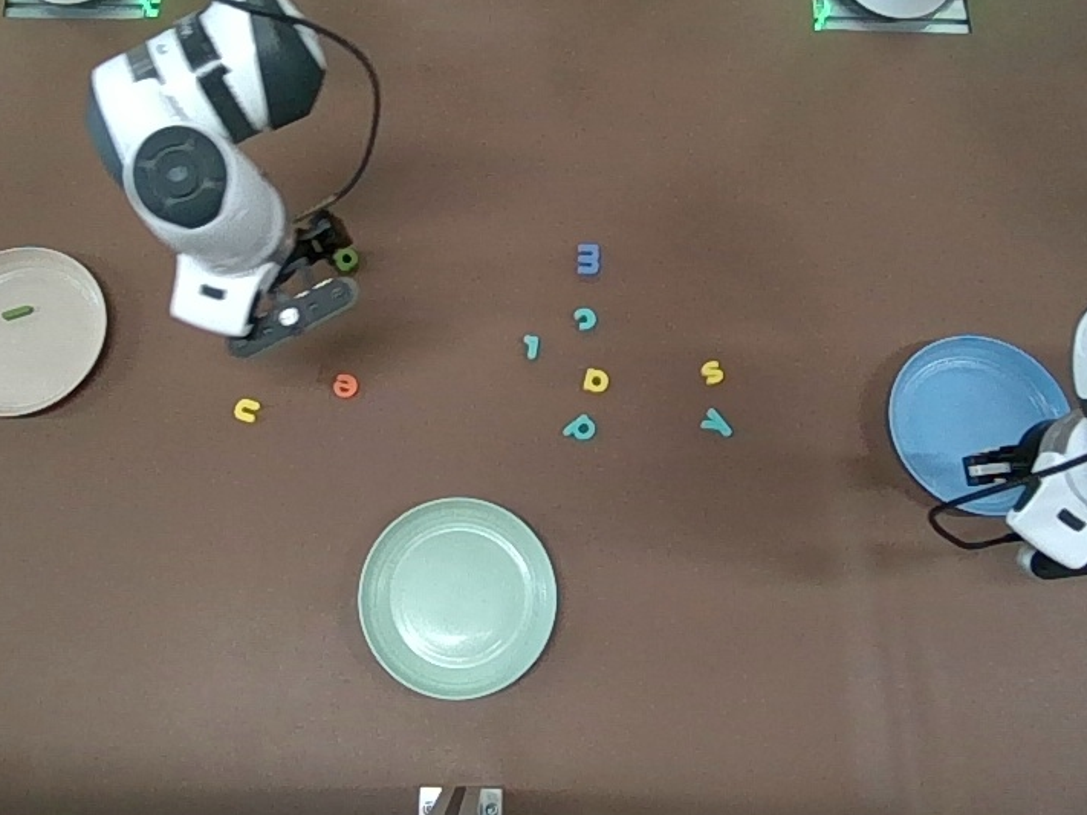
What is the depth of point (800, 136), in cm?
120.5
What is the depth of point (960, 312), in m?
1.128
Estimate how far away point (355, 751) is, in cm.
98.6
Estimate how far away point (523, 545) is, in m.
1.038
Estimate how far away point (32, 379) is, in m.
1.103
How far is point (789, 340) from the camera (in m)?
1.122
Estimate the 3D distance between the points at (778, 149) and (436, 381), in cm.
50.3
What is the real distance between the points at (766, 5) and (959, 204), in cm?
34.6
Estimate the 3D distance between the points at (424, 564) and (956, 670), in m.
0.549
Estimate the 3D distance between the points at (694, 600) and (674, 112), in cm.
58.0
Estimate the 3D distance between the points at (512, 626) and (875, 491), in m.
0.412
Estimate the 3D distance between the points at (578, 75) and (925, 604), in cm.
71.9
